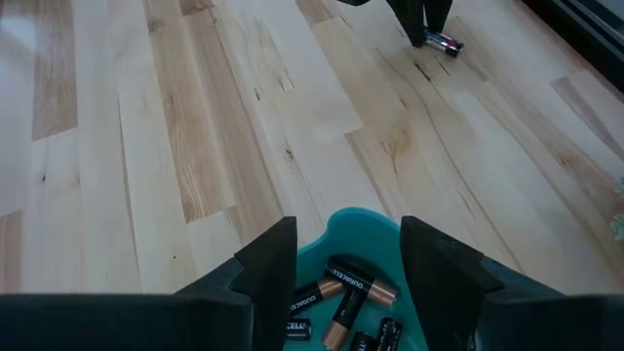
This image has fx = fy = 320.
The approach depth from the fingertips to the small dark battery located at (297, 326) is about 6.7 centimeters.
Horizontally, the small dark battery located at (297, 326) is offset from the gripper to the left.
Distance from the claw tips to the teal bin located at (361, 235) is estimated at 8.6 centimeters.
